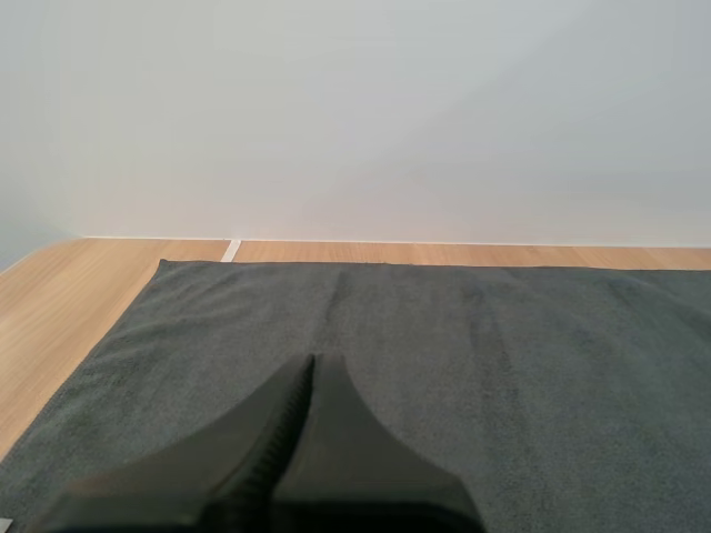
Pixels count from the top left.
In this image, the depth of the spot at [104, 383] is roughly 30.0 cm.
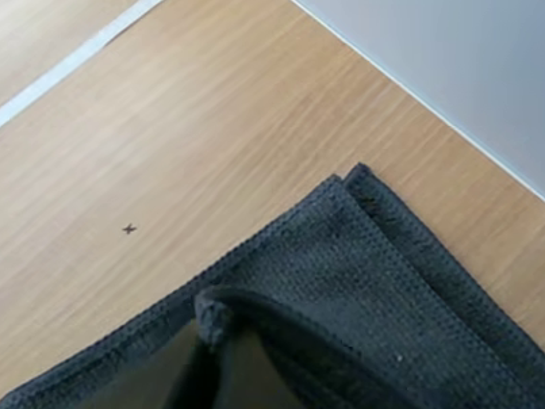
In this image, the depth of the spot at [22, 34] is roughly 28.3 cm.
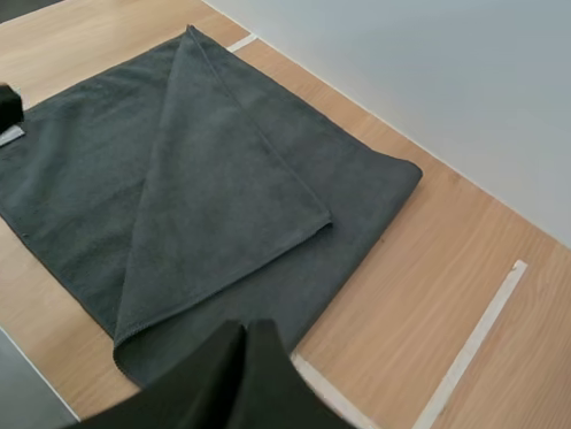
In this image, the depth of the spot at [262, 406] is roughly 7.1 cm.
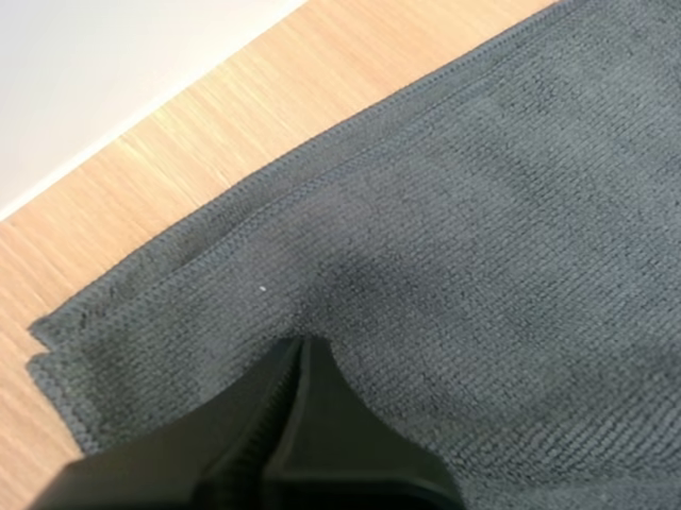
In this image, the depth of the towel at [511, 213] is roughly 14.2 cm.
